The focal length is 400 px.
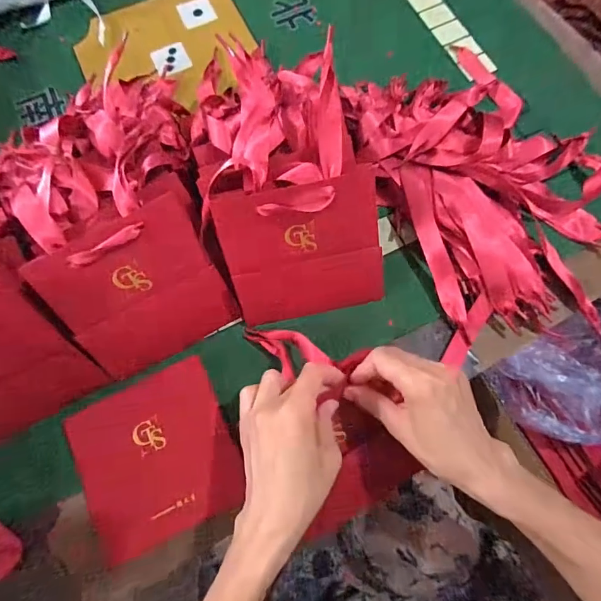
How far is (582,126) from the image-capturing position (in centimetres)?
49.5

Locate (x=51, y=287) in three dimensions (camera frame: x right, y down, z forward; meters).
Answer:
(-0.209, -0.011, 0.332)

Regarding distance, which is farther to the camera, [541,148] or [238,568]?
[541,148]

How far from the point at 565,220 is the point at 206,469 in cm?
44.4

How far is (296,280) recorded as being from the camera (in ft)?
1.25

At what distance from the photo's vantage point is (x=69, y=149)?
36.2cm

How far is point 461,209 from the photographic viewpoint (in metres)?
0.39

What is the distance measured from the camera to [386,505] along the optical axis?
433 mm

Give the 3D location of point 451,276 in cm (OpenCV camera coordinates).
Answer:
(15.0, -2.3, 39.2)

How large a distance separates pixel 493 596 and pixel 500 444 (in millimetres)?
227

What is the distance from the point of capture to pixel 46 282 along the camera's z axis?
329 millimetres

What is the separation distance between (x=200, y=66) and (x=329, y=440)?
46.8cm

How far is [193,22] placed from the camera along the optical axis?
0.52 m

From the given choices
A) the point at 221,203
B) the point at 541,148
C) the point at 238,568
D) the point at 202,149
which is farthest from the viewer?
the point at 541,148

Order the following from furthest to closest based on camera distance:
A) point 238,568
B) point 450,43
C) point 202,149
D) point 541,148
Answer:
point 450,43
point 541,148
point 202,149
point 238,568

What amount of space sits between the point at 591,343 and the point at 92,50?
80.0 cm

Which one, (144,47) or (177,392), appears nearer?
(177,392)

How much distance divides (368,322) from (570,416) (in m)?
0.39

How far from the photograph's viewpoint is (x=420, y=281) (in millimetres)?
412

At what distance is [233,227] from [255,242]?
0.079ft

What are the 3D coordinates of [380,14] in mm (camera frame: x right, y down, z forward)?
(104, -373, 516)

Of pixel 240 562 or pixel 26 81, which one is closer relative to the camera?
pixel 240 562

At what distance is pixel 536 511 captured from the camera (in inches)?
11.64
